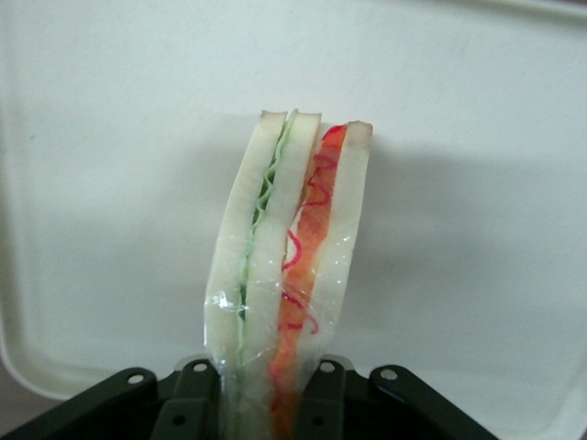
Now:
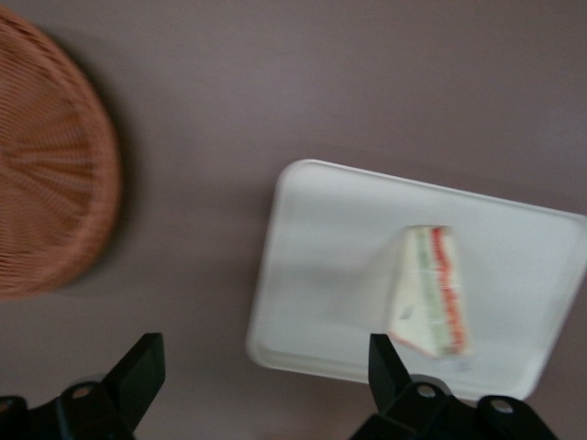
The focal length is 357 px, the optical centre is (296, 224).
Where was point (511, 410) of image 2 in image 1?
on the gripper
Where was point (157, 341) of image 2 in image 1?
on the gripper
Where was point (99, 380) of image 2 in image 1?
on the gripper
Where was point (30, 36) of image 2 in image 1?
out of view
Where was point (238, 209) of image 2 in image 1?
out of view
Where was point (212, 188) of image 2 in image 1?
out of view
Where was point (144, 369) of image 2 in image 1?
on the gripper
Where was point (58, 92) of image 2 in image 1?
out of view
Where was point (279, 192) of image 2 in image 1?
out of view
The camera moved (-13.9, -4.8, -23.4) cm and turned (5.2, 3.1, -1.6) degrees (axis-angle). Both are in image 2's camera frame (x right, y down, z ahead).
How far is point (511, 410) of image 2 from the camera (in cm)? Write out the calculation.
In image 1: it moves with the camera, so can't triangulate
Estimated depth ≈ 9.3 cm
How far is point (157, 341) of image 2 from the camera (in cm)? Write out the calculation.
In image 1: it moves with the camera, so can't triangulate
Estimated depth ≈ 14.2 cm
